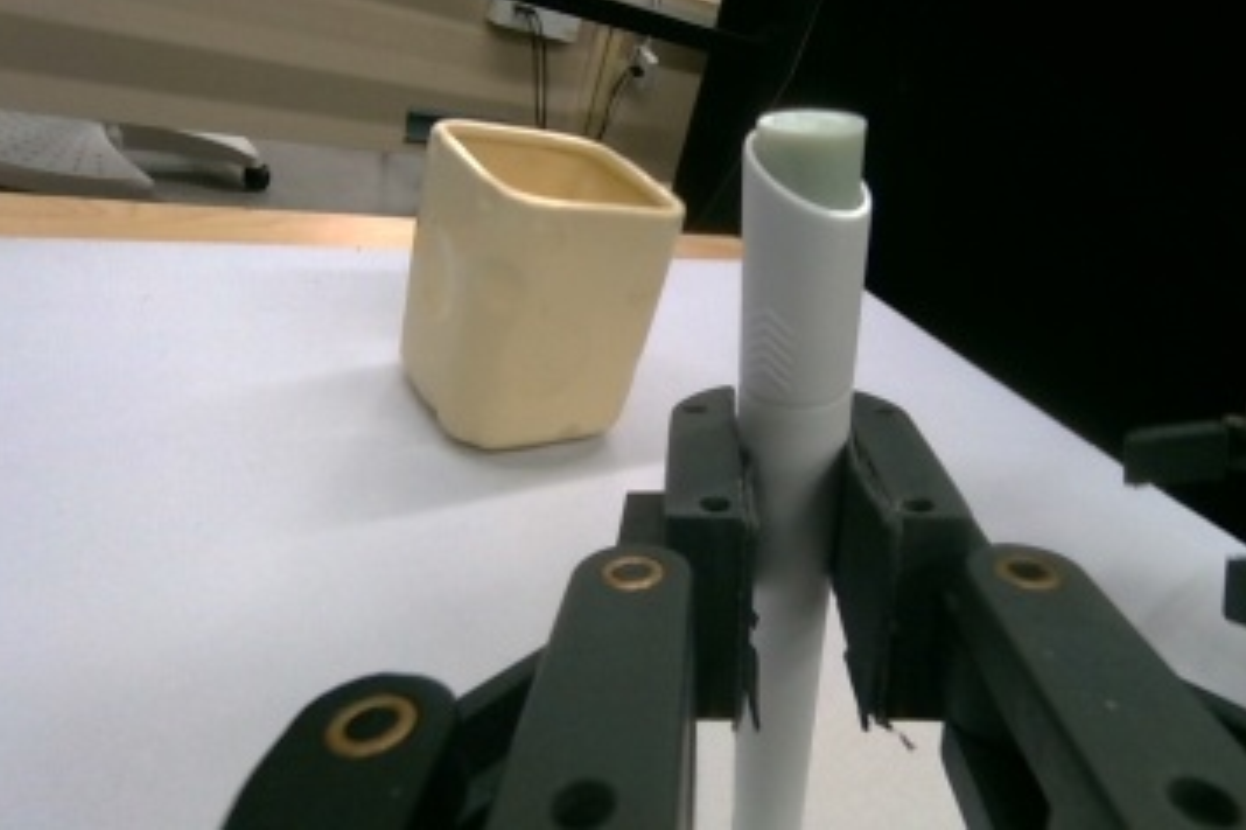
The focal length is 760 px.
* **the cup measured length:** 13.4 cm.
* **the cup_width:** 9.3 cm.
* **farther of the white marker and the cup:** The cup.
